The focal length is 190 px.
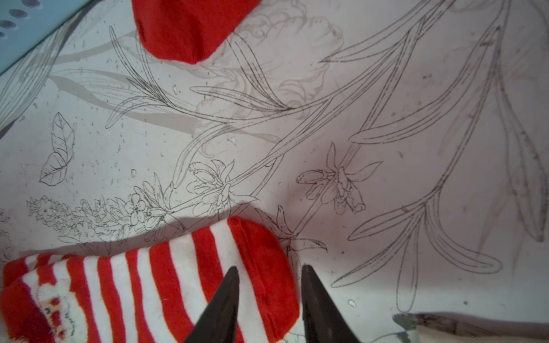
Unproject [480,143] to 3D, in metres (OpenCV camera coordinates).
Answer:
(0.103, -0.012, 0.094)

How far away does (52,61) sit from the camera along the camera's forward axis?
0.544 ft

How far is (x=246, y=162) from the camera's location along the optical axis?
0.126 m

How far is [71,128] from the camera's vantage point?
165 millimetres

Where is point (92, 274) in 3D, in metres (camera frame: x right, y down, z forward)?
(-0.140, 0.078, 0.152)

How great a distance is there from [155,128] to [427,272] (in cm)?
19.1

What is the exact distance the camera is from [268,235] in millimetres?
121

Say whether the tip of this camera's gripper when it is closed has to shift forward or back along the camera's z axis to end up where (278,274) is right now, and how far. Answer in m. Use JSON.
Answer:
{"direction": "forward", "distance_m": 0.025}

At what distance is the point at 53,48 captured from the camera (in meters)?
0.164

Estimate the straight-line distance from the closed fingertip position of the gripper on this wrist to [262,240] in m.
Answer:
0.027

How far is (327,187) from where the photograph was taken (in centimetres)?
11.4

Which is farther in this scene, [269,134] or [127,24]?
[127,24]

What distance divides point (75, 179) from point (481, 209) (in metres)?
0.283

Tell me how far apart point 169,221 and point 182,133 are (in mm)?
62

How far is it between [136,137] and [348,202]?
15.7 centimetres

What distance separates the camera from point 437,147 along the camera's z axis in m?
0.098

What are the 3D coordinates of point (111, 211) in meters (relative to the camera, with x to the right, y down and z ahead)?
(-0.130, 0.033, 0.158)

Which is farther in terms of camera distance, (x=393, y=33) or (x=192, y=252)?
(x=192, y=252)

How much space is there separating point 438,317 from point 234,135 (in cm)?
14.9

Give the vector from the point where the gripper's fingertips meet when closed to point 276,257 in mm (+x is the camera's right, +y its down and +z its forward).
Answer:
(4, 1, 25)

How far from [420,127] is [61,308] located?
0.285m

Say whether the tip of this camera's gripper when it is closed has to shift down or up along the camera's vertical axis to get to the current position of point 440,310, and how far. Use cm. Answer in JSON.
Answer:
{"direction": "down", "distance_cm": 2.0}

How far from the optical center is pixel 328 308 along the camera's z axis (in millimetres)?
68

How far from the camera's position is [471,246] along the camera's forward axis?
9.7 centimetres
